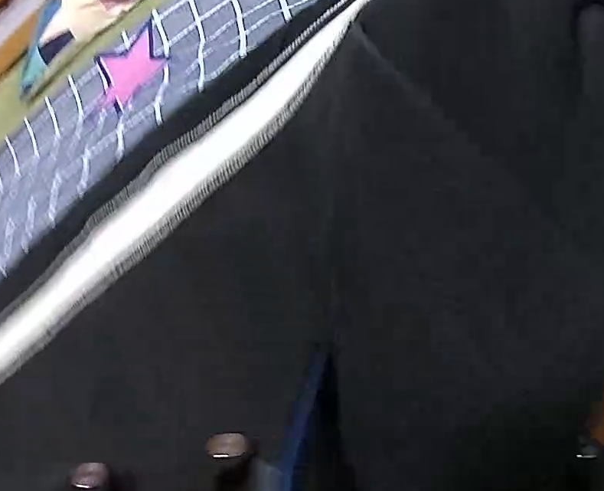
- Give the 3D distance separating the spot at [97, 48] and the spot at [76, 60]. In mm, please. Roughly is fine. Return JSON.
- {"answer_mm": 71}
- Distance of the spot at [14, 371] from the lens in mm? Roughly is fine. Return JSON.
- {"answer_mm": 275}
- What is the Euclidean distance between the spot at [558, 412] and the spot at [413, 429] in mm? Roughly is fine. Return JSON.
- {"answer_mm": 31}
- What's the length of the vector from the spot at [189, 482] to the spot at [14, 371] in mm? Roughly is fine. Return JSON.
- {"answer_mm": 273}
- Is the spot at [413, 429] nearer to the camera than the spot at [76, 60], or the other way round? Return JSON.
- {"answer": "spot at [413, 429]"}
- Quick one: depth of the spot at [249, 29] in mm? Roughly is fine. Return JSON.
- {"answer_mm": 374}
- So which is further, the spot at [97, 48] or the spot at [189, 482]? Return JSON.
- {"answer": "spot at [97, 48]"}
